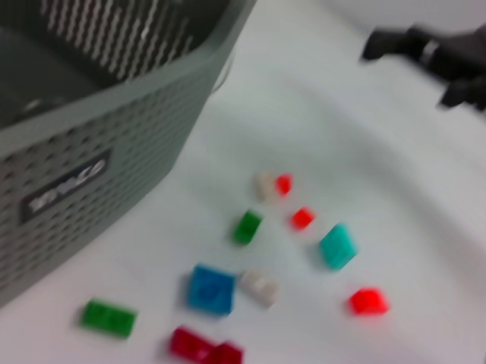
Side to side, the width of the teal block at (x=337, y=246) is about 3.6 cm.
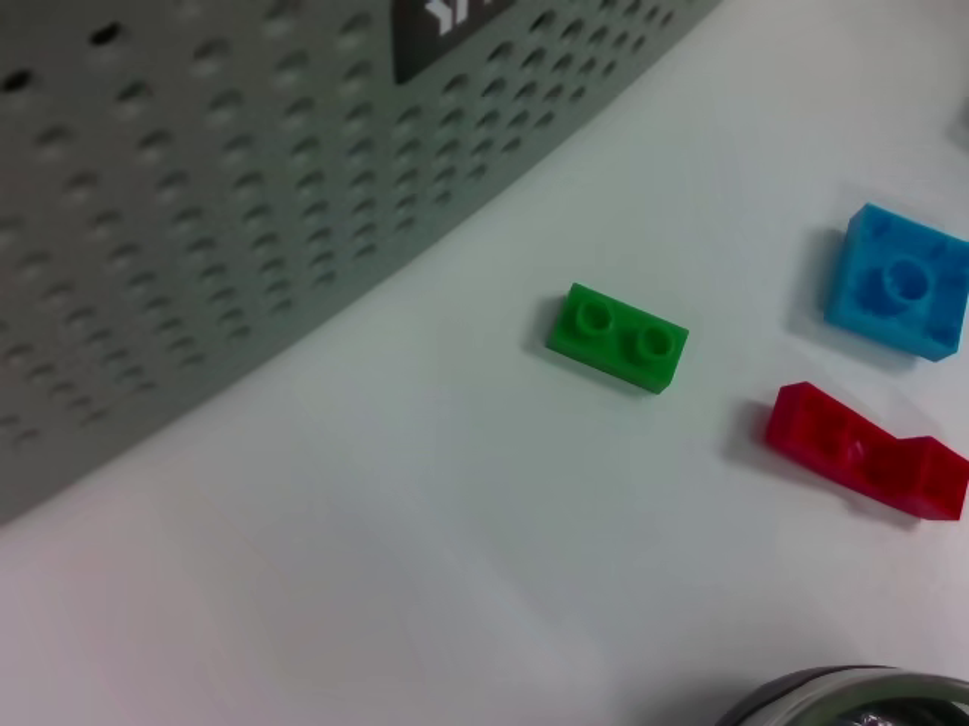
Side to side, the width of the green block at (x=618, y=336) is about 1.8 cm.
